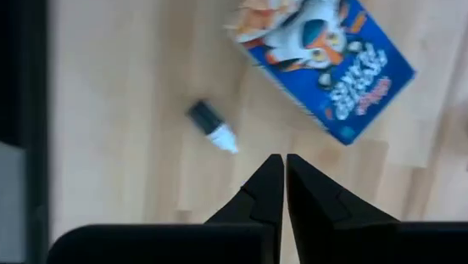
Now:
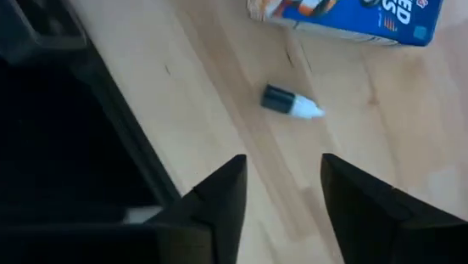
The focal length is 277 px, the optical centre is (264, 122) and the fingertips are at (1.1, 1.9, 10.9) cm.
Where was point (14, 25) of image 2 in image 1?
out of view
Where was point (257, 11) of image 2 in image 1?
[231, 31]
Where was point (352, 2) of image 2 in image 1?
[310, 77]
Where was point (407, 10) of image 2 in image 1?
[348, 109]
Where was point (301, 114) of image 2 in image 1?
[217, 141]
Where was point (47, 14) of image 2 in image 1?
out of view
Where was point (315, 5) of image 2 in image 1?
[281, 60]
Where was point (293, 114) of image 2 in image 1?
[210, 138]
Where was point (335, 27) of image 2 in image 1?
[287, 88]
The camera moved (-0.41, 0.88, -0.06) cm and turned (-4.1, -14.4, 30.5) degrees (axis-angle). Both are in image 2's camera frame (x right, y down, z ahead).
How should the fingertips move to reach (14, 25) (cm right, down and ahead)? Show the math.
Match in image 1: out of view, so can't triangulate
Depth ≈ 15.7 cm
Right of the camera = (x - centre x) * depth / focal length = (14 - 264) * 15.7 / 277 = -14.2 cm
Down from the camera = (y - centre y) * depth / focal length = (25 - 122) * 15.7 / 277 = -5.5 cm
From the fingertips = (right, down, depth) - fingertips = (-14.2, -5.5, 15.7) - (1.1, 1.9, 10.9) = (-15.3, -7.4, 4.8) cm
If I closed now, would that point be between the fingertips? no
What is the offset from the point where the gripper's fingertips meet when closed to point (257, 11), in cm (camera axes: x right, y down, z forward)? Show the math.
Match in image 1: (231, 31)
Lens distortion: small, but the point shifts too little to triangulate reliably
Depth ≈ 16.7 cm
Right of the camera = (x - centre x) * depth / focal length = (257 - 264) * 16.7 / 277 = -0.4 cm
Down from the camera = (y - centre y) * depth / focal length = (11 - 122) * 16.7 / 277 = -6.7 cm
From the fingertips = (right, down, depth) - fingertips = (-0.4, -6.7, 16.7) - (1.1, 1.9, 10.9) = (-1.5, -8.6, 5.8) cm
If I closed now, would that point be between the fingertips? no
